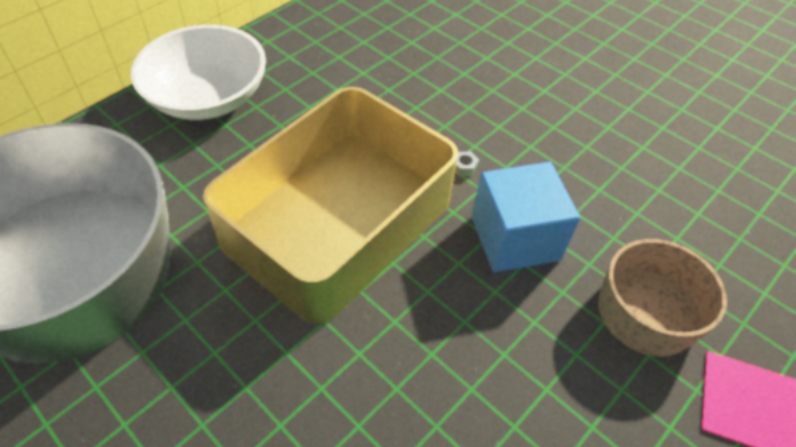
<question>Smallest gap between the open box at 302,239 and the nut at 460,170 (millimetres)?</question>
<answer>17 millimetres.</answer>
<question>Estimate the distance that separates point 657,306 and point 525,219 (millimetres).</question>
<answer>97 millimetres.</answer>
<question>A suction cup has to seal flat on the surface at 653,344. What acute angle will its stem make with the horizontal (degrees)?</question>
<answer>6 degrees.</answer>
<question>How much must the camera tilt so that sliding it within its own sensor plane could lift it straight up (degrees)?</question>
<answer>53 degrees.</answer>
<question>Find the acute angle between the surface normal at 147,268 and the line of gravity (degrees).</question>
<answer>81 degrees.</answer>
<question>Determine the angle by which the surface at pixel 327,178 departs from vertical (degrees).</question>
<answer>90 degrees.</answer>
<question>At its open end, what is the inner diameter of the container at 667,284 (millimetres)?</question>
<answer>60 millimetres.</answer>
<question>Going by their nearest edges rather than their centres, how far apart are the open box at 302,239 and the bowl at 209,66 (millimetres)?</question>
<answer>63 millimetres.</answer>
